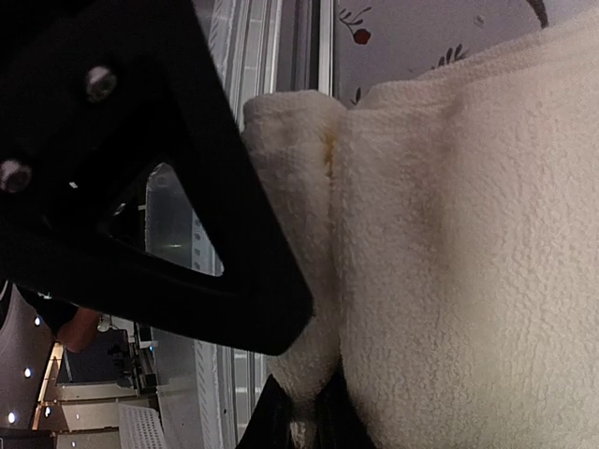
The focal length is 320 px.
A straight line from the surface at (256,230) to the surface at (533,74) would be 6.2 cm long.
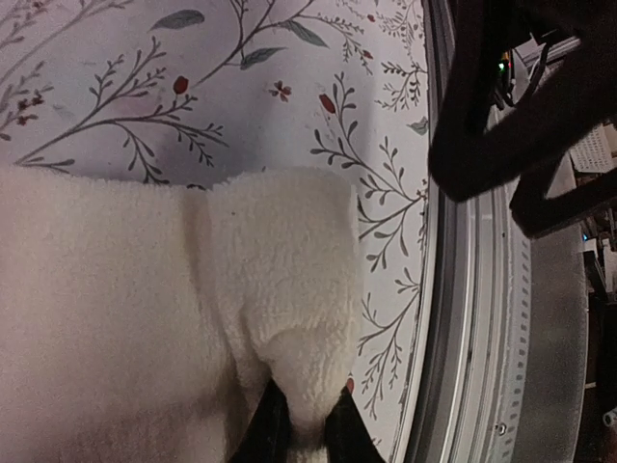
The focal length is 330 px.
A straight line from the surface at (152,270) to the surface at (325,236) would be 4.4 cm long.
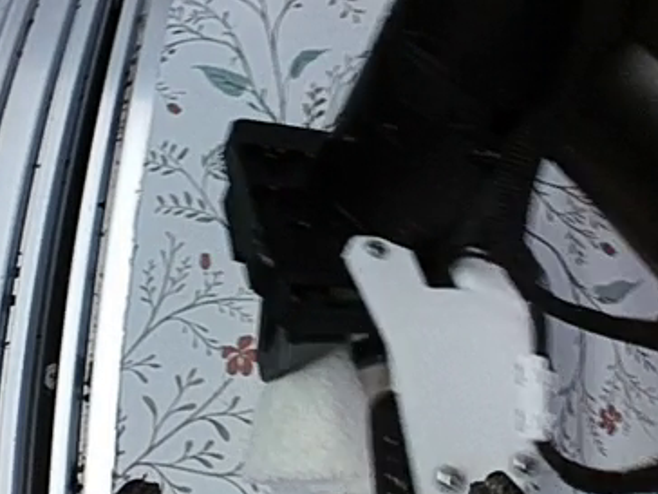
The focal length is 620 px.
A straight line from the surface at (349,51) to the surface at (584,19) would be 24.5 cm long.
